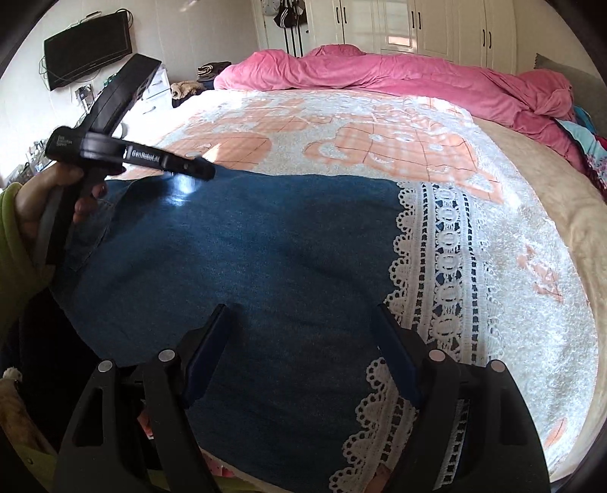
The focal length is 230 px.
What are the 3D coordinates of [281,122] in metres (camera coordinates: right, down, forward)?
(-0.035, -0.230, 0.377)

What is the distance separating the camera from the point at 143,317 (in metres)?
0.13

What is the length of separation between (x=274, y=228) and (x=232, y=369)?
0.09 metres

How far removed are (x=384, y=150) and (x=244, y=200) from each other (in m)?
0.19

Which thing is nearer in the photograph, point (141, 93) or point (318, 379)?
point (318, 379)

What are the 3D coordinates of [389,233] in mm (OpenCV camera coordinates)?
(57, -11, 142)

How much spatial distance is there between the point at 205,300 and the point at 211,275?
0.02 metres

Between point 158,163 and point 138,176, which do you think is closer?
point 158,163

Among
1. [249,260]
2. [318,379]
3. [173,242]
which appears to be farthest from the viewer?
[173,242]

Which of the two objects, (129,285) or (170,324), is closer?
(170,324)

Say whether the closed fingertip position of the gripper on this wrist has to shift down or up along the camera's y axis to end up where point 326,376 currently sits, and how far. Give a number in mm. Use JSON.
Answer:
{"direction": "down", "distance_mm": 22}

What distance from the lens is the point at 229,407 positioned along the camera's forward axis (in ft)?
0.29

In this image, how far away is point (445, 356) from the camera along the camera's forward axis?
0.07m

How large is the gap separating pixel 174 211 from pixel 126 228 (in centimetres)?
6.6

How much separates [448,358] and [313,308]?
71mm

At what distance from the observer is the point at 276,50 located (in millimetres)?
672

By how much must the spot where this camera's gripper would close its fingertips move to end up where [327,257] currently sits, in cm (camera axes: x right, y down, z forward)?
(1.4, -3.2, 0.6)

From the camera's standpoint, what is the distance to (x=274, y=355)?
104 millimetres

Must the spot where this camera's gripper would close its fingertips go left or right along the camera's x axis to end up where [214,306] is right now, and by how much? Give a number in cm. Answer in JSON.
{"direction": "left", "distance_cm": 5.2}

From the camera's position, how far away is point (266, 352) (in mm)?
105

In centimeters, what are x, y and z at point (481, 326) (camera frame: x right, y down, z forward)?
(10.1, 4.3, 9.6)

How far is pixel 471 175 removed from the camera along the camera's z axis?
0.21 m

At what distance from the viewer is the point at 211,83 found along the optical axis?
5.807 feet

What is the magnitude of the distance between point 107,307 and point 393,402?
207mm

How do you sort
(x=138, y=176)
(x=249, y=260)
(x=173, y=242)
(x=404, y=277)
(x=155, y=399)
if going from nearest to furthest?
1. (x=155, y=399)
2. (x=404, y=277)
3. (x=249, y=260)
4. (x=173, y=242)
5. (x=138, y=176)

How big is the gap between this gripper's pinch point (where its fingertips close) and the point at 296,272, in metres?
0.02

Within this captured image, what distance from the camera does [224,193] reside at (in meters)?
0.19
